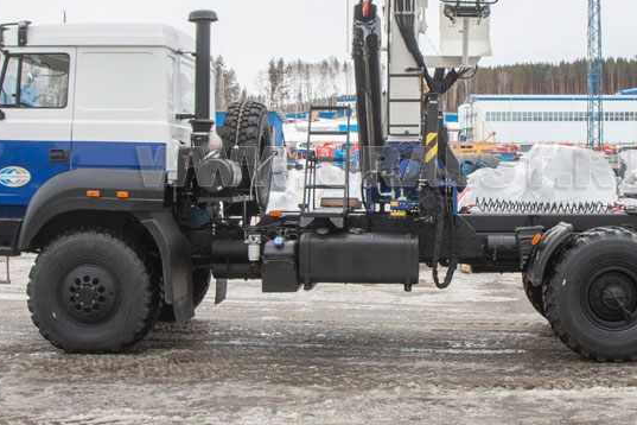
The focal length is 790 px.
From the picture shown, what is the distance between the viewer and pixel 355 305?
1050 cm

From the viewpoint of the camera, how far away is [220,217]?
27.6 feet

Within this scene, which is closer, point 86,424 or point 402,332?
point 86,424

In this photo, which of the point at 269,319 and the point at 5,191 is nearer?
the point at 5,191

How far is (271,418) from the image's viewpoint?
5.98 m

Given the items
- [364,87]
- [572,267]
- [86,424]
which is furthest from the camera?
[364,87]

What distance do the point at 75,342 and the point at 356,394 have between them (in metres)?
2.89

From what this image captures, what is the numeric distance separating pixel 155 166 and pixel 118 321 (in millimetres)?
1489

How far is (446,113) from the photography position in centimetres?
879

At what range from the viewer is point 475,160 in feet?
98.6

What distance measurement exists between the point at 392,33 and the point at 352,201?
194cm

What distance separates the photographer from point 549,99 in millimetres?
71782

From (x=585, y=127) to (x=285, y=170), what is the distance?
68313mm

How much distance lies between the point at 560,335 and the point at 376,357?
176 centimetres

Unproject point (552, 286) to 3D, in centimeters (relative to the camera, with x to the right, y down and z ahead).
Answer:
(217, 69, 721)

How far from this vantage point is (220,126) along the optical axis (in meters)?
8.93

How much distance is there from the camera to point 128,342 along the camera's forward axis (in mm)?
7799

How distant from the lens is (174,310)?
7907 mm

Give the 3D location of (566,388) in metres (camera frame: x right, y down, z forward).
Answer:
(2.07, 1.47, 6.53)

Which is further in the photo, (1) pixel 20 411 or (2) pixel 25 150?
(2) pixel 25 150

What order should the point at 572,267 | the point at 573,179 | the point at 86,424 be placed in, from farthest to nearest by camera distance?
the point at 573,179 > the point at 572,267 > the point at 86,424

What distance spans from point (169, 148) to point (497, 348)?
3.82m

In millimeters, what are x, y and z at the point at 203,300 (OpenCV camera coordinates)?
(-1505, 1160, 10796)
